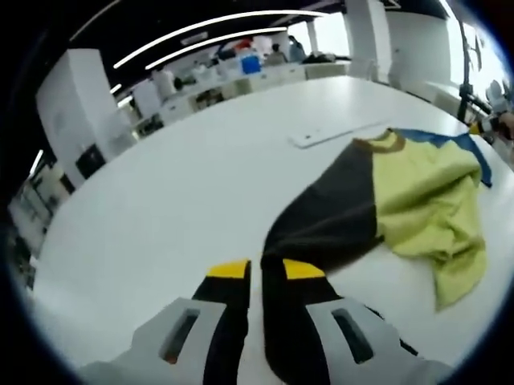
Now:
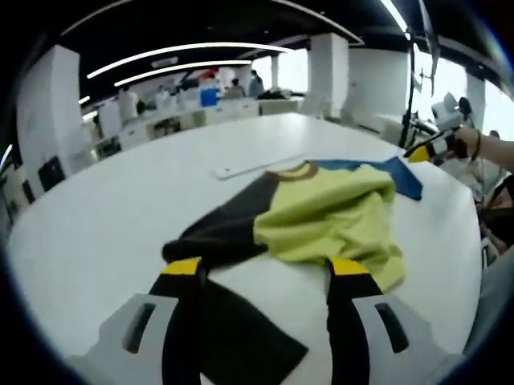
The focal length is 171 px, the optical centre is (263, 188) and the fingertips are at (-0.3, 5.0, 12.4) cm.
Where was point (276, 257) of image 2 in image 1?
[393, 251]
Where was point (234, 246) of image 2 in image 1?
[356, 243]
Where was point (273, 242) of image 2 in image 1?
[391, 233]
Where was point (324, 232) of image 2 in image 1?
[428, 219]
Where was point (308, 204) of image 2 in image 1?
[423, 186]
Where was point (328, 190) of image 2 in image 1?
[441, 169]
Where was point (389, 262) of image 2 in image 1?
[477, 256]
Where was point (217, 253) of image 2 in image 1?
[332, 247]
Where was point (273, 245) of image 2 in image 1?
[390, 235]
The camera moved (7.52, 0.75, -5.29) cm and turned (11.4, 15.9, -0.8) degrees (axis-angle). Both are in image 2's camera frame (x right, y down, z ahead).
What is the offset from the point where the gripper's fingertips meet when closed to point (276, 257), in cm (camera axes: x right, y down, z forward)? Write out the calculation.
Same point in image 1: (393, 251)
Lens distortion: too large to triangulate
Estimated depth ≈ 19.4 cm
Right of the camera ≈ 1.6 cm
Down from the camera ≈ 8.4 cm
Offset = (right, down, depth) - fingertips = (1.6, 8.4, 19.4) - (-0.3, 5.0, 12.4) = (1.9, 3.4, 7.0) cm
Is that point where the fingertips would close? no
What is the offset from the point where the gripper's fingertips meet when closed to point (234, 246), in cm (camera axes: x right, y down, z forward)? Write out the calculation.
Same point in image 1: (356, 243)
Lens distortion: too large to triangulate
Estimated depth ≈ 18.2 cm
Right of the camera ≈ -3.3 cm
Down from the camera ≈ 6.5 cm
Offset = (right, down, depth) - fingertips = (-3.3, 6.5, 18.2) - (-0.3, 5.0, 12.4) = (-3.0, 1.5, 5.8) cm
Is that point where the fingertips would close? no
